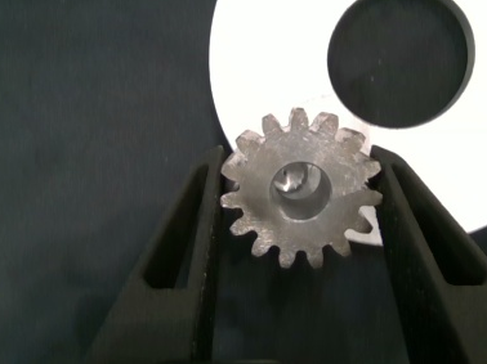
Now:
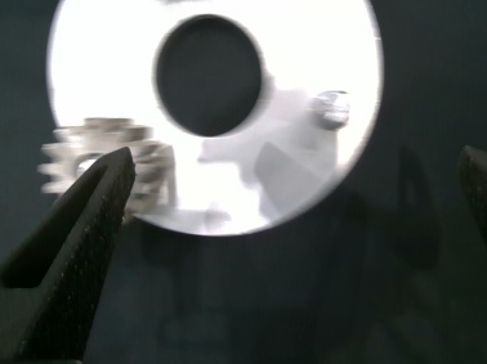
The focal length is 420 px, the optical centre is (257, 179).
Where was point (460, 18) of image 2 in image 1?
out of view
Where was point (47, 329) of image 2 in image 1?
on the gripper
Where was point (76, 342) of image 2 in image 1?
on the gripper
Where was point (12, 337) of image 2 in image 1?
on the gripper
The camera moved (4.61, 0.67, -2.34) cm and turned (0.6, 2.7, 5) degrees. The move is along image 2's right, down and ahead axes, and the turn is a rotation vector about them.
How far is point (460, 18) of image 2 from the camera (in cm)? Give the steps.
In image 1: out of view, so can't triangulate
Depth ≈ 16.9 cm
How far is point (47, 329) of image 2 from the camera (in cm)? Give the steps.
In image 1: it moves with the camera, so can't triangulate
Depth ≈ 7.4 cm
